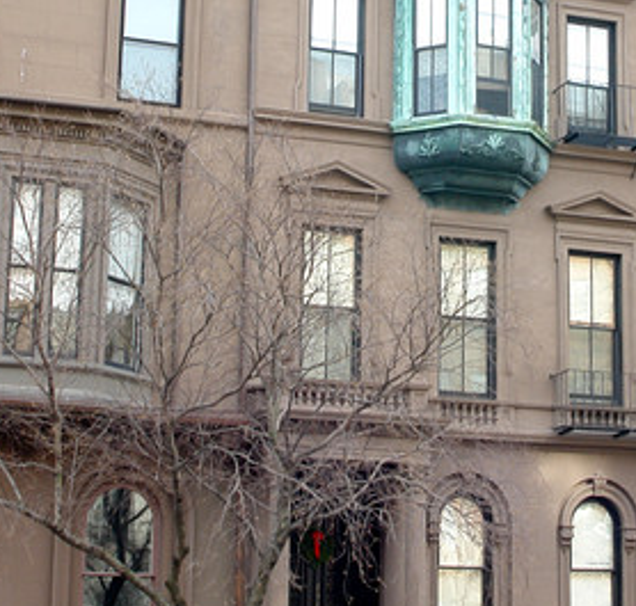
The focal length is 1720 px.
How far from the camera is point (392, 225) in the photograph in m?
27.7

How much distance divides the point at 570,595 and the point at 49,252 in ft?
36.3

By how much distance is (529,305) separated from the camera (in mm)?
28246

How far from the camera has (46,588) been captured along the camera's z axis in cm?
2491

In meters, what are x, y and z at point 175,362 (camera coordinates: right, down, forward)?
(-1.72, 0.71, 21.21)

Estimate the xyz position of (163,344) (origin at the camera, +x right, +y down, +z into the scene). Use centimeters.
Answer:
(-191, 50, 2174)

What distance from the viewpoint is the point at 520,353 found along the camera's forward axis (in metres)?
28.0

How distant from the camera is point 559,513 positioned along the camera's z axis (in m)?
27.8

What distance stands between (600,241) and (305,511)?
9.26 m

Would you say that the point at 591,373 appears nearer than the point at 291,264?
No

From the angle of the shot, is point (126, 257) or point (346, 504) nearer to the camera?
point (346, 504)

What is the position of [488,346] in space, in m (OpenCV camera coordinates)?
(2.77, 0.71, 28.03)

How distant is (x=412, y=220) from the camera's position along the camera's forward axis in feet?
91.2

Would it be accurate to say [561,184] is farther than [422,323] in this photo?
Yes

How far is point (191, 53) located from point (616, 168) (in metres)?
7.53

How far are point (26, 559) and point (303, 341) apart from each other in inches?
224

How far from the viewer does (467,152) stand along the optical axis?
27.2 metres

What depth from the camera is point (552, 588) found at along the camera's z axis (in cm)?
2745

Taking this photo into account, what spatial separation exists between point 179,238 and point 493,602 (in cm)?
864

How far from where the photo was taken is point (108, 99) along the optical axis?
2630cm

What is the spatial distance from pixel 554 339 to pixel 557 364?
42 centimetres
